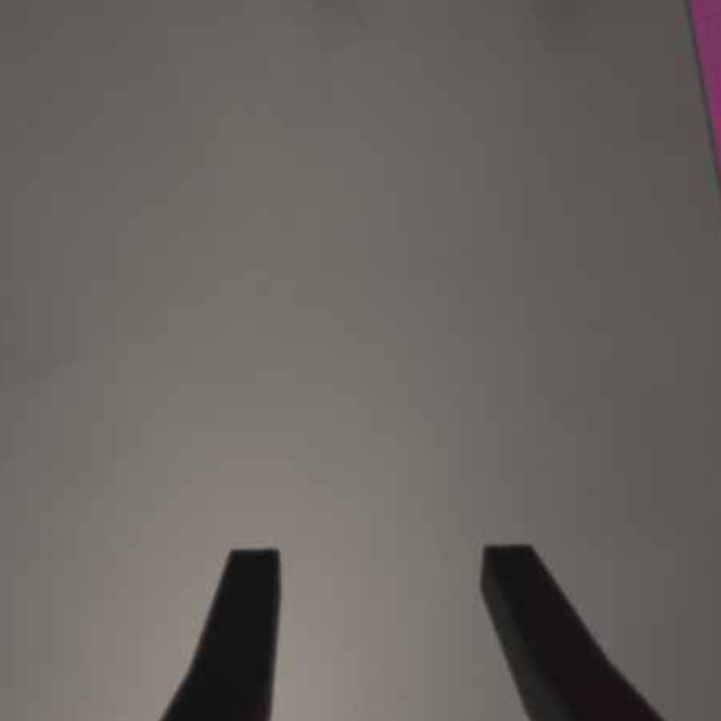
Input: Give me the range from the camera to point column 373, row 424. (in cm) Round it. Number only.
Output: 18
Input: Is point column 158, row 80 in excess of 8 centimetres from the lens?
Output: yes
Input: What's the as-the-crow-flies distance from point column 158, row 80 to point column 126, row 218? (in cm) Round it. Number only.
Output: 3
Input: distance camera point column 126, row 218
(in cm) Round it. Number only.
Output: 16
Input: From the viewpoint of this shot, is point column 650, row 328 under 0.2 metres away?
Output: yes
